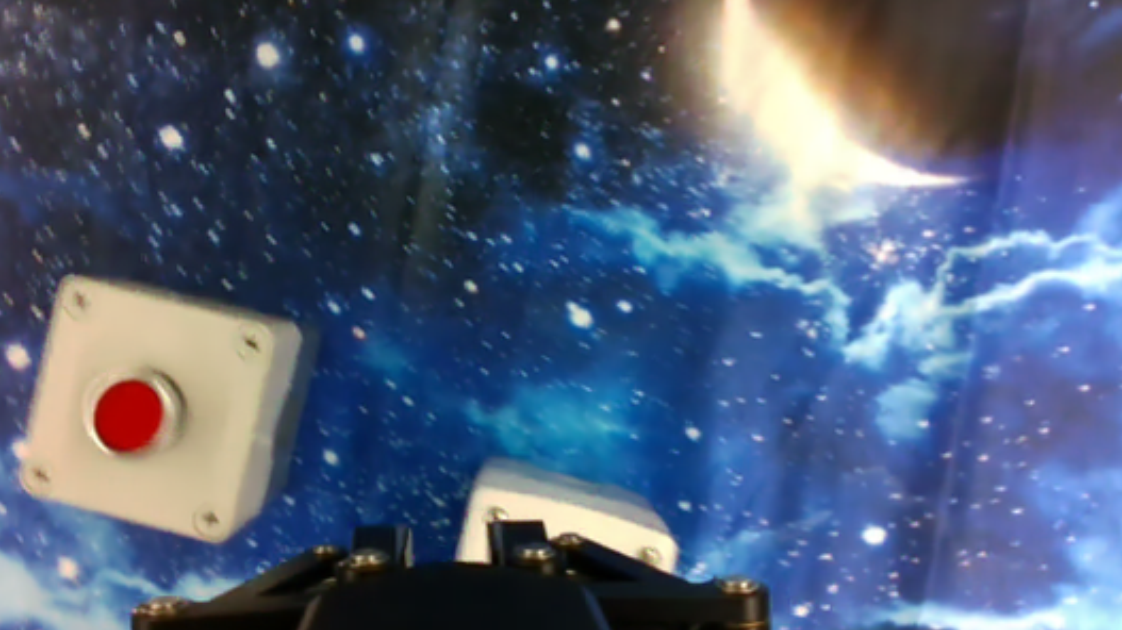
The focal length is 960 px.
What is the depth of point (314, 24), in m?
0.41
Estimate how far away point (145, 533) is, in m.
0.41
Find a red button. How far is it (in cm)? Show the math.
Pixel: (130, 409)
Endpoints: (94, 417), (165, 417)
Apparent span = 165 - 94 = 71 px
True span ~ 2.3 cm
Depth = focal length * true span / apparent span = 960 * 2.3 / 71 = 31.1 cm
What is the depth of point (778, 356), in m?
0.39
